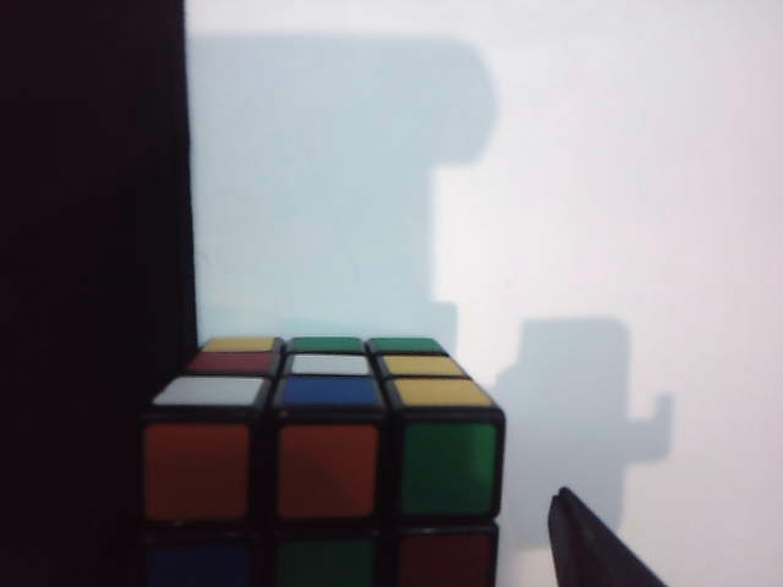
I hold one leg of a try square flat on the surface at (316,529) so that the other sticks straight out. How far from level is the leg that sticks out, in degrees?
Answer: 87
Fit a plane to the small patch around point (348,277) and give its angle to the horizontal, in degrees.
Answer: 0
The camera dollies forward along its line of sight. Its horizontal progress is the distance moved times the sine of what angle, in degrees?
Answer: 11
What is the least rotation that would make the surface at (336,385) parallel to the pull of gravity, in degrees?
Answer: 0
